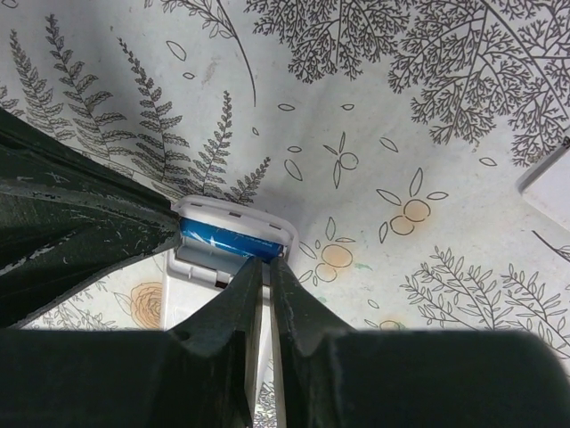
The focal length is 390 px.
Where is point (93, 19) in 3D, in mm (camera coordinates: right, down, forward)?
(-69, -70, 135)

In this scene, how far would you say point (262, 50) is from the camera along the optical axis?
0.424 ft

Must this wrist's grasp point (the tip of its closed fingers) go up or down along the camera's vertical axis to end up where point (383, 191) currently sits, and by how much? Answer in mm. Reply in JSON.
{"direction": "up", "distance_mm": 28}

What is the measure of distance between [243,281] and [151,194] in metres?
0.053

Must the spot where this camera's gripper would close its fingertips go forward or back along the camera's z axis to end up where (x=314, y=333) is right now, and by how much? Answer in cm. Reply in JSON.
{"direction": "back", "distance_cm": 7.4}

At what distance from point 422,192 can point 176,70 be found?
99 mm

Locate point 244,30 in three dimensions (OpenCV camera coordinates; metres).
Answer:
(-0.014, -0.061, 0.127)

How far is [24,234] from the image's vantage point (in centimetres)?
11.0

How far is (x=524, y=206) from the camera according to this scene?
0.137 m

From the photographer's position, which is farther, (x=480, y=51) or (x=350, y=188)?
(x=350, y=188)

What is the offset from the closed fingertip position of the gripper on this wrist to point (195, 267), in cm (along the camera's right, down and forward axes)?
(-2.9, 0.2, 0.6)

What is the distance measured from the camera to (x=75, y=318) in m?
0.216

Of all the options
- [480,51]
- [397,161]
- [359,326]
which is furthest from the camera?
[359,326]

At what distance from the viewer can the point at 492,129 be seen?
0.417ft

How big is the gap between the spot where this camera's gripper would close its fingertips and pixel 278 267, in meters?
0.019

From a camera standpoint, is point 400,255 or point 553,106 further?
point 400,255

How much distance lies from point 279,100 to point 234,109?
17mm

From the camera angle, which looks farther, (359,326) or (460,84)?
(359,326)

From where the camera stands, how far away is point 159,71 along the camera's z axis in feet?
0.456

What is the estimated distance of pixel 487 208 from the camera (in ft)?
0.457

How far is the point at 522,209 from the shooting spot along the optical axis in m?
0.137

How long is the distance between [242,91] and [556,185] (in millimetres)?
108

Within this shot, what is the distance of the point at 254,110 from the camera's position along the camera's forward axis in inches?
5.48

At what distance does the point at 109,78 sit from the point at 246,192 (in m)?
0.068

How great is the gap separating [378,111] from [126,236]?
0.097 meters

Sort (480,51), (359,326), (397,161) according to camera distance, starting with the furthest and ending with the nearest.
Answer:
1. (359,326)
2. (397,161)
3. (480,51)

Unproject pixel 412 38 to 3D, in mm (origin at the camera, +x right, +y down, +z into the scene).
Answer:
(39, -53, 119)
